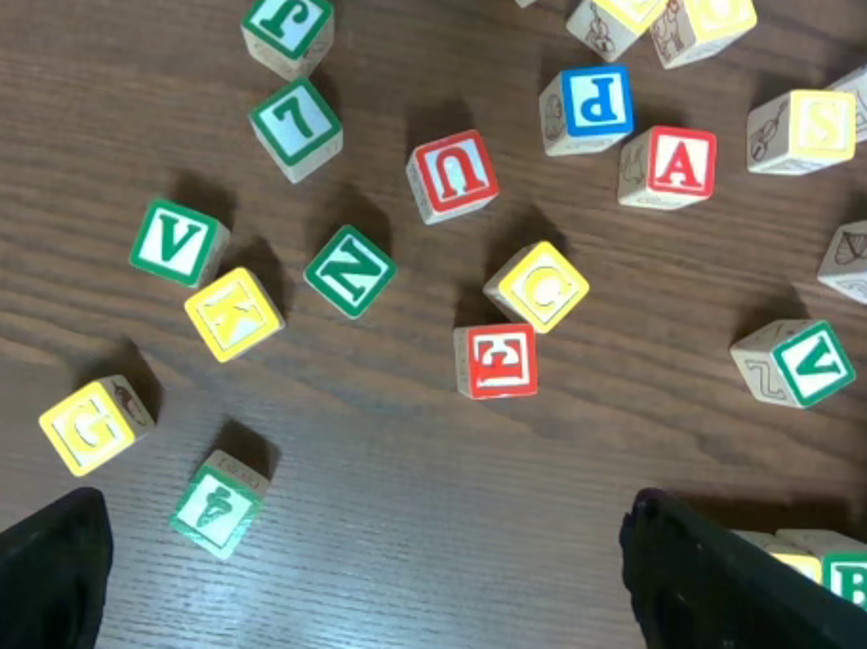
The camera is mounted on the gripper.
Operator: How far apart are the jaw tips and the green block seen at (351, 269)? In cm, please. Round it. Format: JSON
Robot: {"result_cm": 17}
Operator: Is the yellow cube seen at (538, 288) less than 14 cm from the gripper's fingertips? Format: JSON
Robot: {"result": false}
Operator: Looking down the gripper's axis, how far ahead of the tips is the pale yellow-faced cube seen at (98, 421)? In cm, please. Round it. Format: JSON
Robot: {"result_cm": 14}
